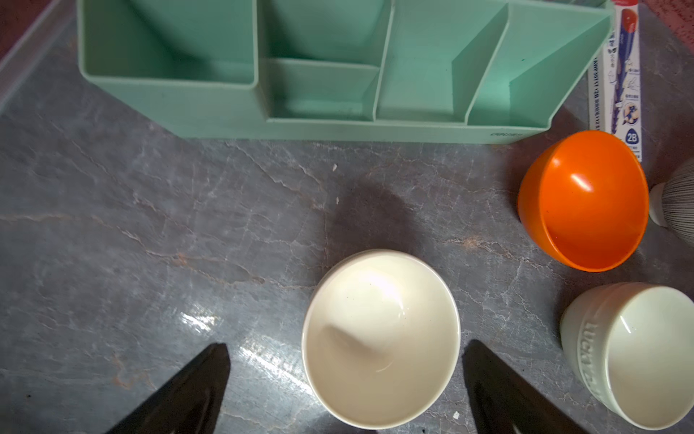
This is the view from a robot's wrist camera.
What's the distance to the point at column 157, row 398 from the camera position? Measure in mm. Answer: Around 67 mm.
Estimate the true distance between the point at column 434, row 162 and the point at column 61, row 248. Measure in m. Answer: Looks like 0.327 m.
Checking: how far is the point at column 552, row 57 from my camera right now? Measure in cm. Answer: Around 21.1 cm.
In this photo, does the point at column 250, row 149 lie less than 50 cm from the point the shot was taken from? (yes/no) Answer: Yes
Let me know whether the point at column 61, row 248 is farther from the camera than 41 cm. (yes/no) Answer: No
